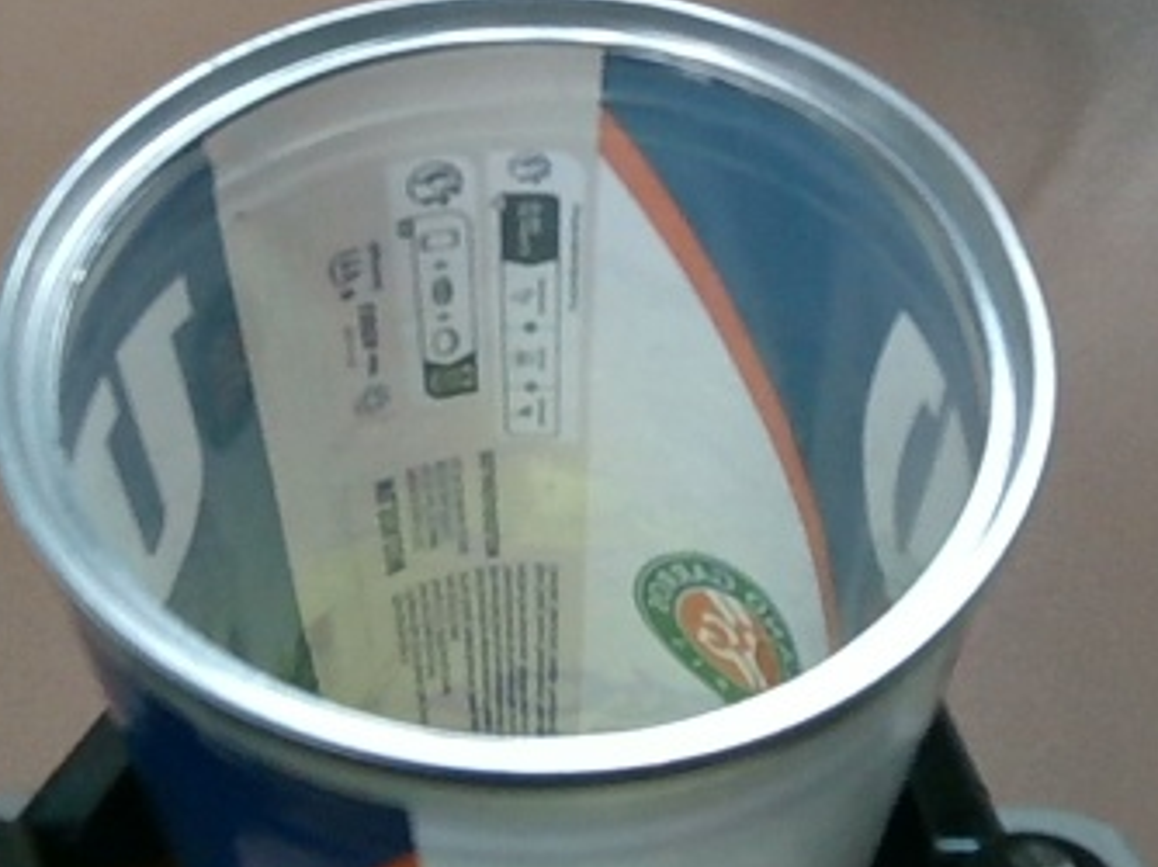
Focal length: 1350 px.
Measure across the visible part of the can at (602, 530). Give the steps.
Real span ≈ 6.9 cm
Edges: (26, 530), (1014, 530)
Span in pixels = 1014 - 26 = 988 px
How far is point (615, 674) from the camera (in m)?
0.18
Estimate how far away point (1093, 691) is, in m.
0.31
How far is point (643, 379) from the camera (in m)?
0.15
